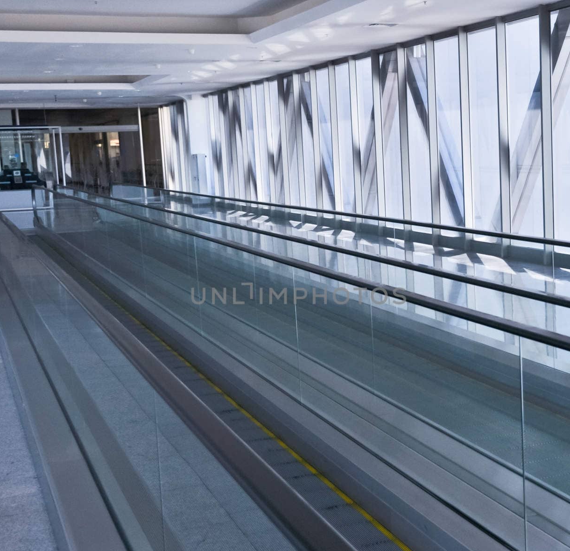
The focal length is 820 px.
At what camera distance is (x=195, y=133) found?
28.0 meters

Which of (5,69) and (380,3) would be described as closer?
(380,3)

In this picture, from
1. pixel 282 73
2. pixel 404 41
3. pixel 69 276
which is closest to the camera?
pixel 69 276

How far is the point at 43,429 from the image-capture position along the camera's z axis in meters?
5.03

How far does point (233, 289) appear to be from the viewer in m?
7.67

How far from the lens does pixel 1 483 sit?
15.3ft

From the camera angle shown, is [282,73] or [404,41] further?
[282,73]

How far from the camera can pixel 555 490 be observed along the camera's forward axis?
385cm

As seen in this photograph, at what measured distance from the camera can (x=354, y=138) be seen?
18.9 meters

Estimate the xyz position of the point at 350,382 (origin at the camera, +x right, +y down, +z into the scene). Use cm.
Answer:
(45, 73, 557)

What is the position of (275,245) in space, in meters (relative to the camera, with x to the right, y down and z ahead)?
(-0.13, -0.40, 11.06)

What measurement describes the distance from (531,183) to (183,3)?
6.34m

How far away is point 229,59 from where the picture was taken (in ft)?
58.9

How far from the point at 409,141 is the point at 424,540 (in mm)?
13216

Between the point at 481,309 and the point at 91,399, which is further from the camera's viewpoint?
the point at 481,309

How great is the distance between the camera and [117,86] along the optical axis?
24.4 m

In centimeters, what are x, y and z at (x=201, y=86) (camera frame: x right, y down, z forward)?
(-249, -563, 2458)

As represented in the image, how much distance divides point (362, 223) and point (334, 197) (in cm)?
777

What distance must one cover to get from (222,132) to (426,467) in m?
23.6

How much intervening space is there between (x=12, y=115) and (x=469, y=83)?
821 inches

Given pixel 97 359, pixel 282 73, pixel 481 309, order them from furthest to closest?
pixel 282 73
pixel 481 309
pixel 97 359

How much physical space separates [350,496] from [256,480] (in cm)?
360

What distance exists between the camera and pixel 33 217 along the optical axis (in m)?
19.7
